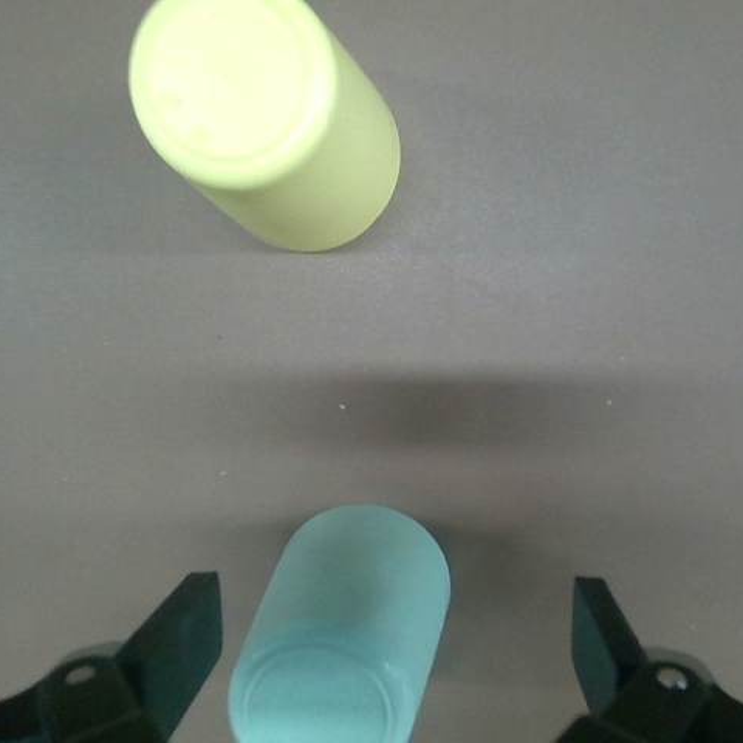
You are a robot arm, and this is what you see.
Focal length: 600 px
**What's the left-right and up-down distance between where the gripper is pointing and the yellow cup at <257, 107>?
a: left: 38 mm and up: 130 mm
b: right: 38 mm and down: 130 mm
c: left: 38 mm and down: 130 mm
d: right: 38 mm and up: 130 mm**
a

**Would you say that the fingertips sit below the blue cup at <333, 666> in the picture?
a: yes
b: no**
b

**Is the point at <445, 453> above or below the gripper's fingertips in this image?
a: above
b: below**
a

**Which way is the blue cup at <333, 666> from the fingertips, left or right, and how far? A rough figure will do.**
Left: 19 mm.

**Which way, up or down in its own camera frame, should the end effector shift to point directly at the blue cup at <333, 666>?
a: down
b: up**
a

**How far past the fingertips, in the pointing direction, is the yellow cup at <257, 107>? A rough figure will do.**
8 mm.

